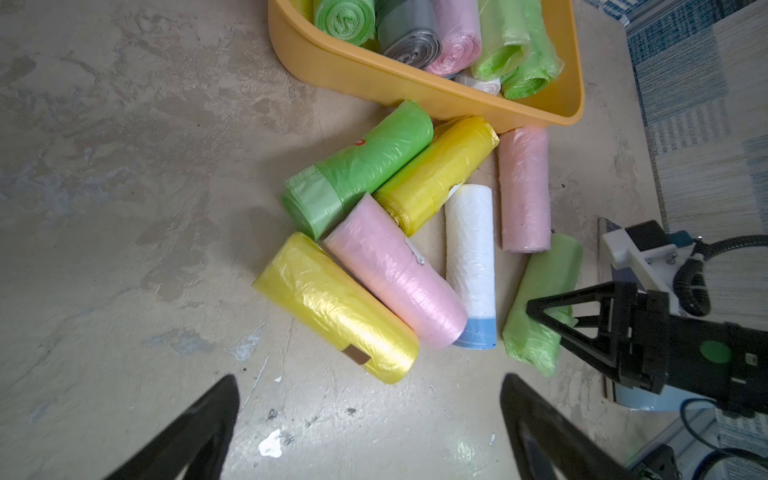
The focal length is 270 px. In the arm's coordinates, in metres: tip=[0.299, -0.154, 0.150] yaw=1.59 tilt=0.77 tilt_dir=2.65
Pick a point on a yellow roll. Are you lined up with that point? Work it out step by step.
Yellow roll: pixel (337, 307)
Where the gripper would land, going straight down: (299, 331)
Gap right in the picture ≈ 0.016 m
Gap up in the picture ≈ 0.020 m
Picture right, in the arm's axes = (cos(yaw), sin(yaw)) = (cos(1.59), sin(1.59)) = (-0.019, 1.000)
Picture up, in the arm's axes = (-sin(yaw), cos(yaw)) = (-1.000, -0.019)
Move = gap right · picture right + gap up · picture up = 0.016 · (-0.019, 1.000) + 0.020 · (-1.000, -0.019) = (-0.020, 0.016) m
New position = tip + move = (0.299, -0.154) + (-0.020, 0.016) = (0.279, -0.138) m
Length of the move = √((-0.020)² + 0.016²) = 0.026 m
Lined up (within 0.02 m)? 0.026 ≥ 0.02, so no
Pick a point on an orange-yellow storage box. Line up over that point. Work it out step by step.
Orange-yellow storage box: pixel (375, 79)
Where the gripper would land, going straight down: (299, 331)
Gap right in the picture ≈ 0.038 m
Gap up in the picture ≈ 0.181 m
Picture right, in the arm's axes = (cos(yaw), sin(yaw)) = (cos(1.59), sin(1.59)) = (-0.019, 1.000)
Picture up, in the arm's axes = (-sin(yaw), cos(yaw)) = (-1.000, -0.019)
Move = gap right · picture right + gap up · picture up = 0.038 · (-0.019, 1.000) + 0.181 · (-1.000, -0.019) = (-0.182, 0.035) m
New position = tip + move = (0.299, -0.154) + (-0.182, 0.035) = (0.117, -0.119) m
Length of the move = √((-0.182)² + 0.035²) = 0.185 m
Lined up before the move (within 0.02 m)? 0.185 ≥ 0.02, so no
